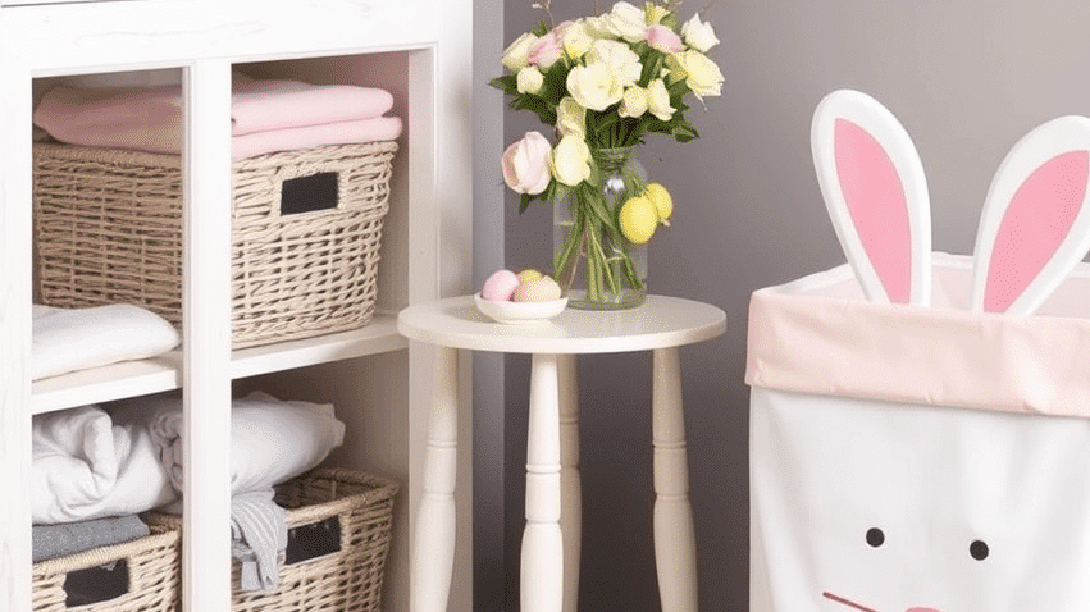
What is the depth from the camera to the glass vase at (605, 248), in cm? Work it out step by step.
Opposite edges: (604, 149), (603, 309)
Actual span across the line of sight ≈ 18.9 cm
Span in the image = √((604 − 603)² + (309 − 149)²) = 160 px
Focal length ≈ 2370 px
Distance from the camera = focal length × actual span / span in the image = 2370 × 18.9 / 160 = 280.0 cm
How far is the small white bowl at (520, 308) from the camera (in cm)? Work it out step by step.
Opposite edges: (474, 306), (567, 307)
Actual span across the line of sight ≈ 10.5 cm
Span in the image = √((567 − 474)² + (307 − 306)²) = 93 px
Distance from the camera = focal length × actual span / span in the image = 2370 × 10.5 / 93 = 267.6 cm
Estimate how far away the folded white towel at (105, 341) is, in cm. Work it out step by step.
Opposite edges: (31, 344), (178, 342)
Actual span across the line of sight ≈ 16.1 cm
Span in the image = √((178 − 31)² + (344 − 342)²) = 147 px
Distance from the camera = focal length × actual span / span in the image = 2370 × 16.1 / 147 = 259.6 cm
